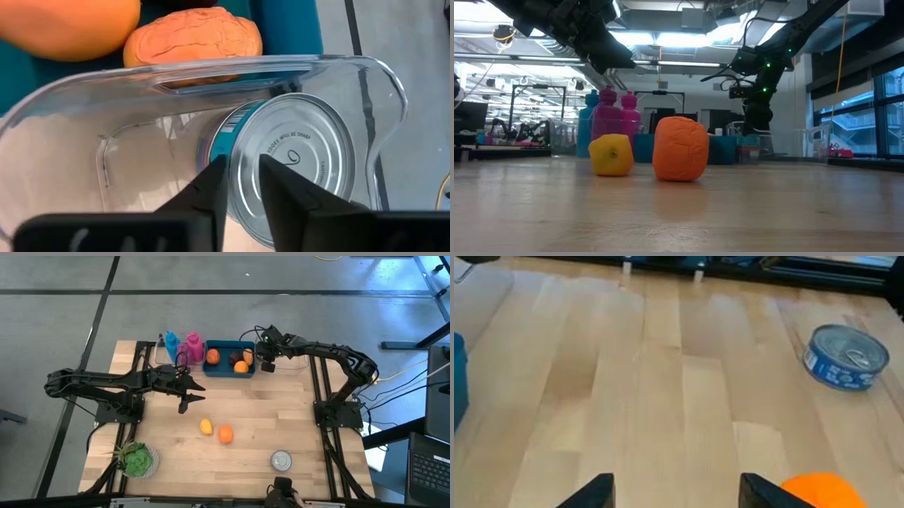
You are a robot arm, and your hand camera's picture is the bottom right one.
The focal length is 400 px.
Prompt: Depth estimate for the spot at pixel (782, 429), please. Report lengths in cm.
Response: 41.3 cm

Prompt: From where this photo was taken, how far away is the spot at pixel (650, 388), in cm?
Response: 42.5 cm

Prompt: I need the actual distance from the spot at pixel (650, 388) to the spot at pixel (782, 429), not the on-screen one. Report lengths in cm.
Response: 14.0 cm

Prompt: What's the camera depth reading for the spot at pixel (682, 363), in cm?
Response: 46.8 cm

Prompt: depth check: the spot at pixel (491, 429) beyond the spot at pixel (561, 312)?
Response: No

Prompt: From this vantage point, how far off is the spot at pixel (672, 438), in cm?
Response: 37.7 cm

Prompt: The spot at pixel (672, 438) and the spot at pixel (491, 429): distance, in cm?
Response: 16.5 cm

